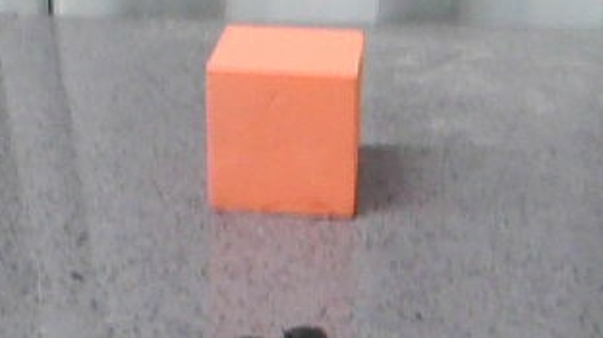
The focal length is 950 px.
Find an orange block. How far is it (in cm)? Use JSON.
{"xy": [283, 82], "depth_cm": 36.3}
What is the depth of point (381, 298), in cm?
32.8
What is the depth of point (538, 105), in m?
0.518
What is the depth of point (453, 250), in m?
0.361
